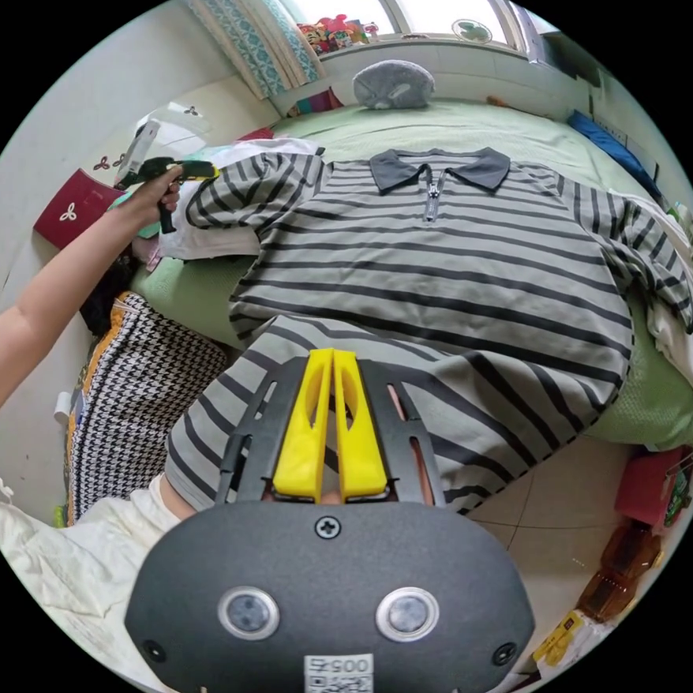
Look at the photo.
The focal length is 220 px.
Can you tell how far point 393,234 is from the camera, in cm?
approximately 30.3 centimeters

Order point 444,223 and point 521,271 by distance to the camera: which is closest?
point 521,271

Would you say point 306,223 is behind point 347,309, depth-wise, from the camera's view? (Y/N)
Y

